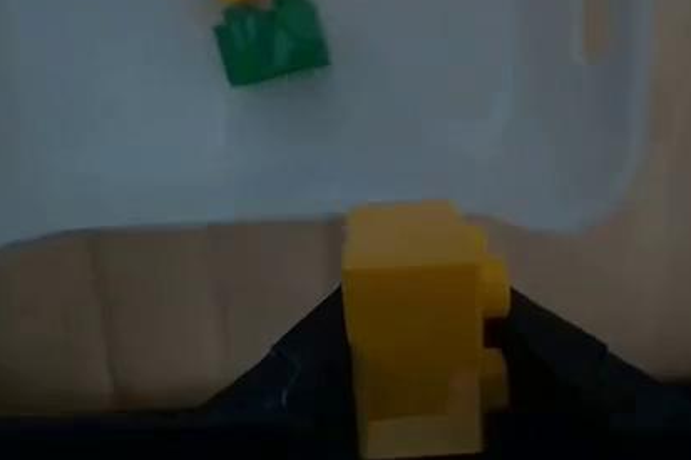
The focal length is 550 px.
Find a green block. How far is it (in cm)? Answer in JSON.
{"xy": [273, 46], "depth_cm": 18.2}
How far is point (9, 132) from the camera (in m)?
0.19
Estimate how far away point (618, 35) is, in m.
0.20
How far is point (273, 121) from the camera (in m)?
0.20
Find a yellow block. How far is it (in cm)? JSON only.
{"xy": [425, 286], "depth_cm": 7.8}
